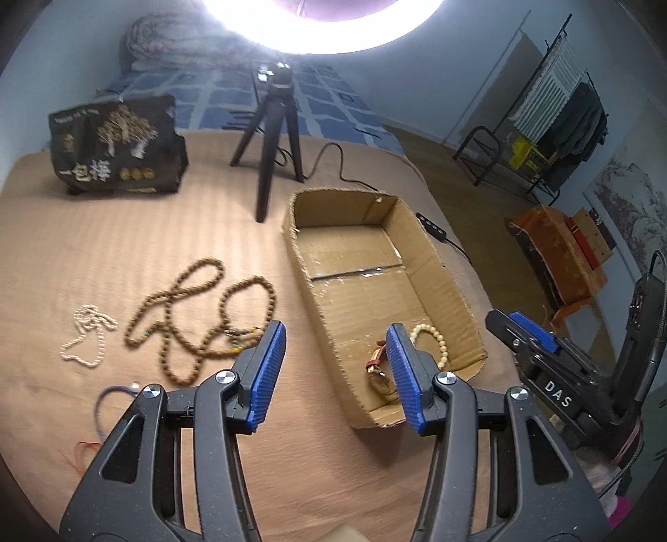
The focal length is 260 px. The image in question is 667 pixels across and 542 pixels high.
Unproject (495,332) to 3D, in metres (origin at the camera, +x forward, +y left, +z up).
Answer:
(0.171, -0.128, -0.055)

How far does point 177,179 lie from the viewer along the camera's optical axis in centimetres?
30.1

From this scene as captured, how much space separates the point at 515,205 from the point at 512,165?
0.354 metres

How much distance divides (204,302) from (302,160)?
0.317 metres

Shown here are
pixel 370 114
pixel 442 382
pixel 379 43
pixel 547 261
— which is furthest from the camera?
pixel 547 261

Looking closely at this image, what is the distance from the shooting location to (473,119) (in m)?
1.692

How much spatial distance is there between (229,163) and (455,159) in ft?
6.196

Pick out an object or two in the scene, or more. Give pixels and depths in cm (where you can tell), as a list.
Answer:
- black tripod (271, 142): 28.5 cm
- brown strap watch (377, 371): 23.7 cm
- cream bead bracelet (438, 338)
- open cardboard box (434, 259): 31.8 cm
- dark printed bag (117, 146)
- thin purple bangle (113, 396)

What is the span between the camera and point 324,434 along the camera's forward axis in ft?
0.680

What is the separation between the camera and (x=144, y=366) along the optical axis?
181 millimetres

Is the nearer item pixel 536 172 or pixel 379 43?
pixel 379 43

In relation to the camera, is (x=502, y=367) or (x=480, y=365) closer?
(x=480, y=365)

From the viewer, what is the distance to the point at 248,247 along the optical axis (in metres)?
0.303

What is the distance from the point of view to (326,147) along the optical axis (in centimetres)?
50.2

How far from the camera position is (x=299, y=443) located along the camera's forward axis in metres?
0.195

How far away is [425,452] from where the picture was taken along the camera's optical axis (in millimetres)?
220

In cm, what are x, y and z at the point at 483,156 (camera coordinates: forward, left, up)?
(201.8, -143.3, 102.2)

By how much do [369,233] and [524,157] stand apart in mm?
2020
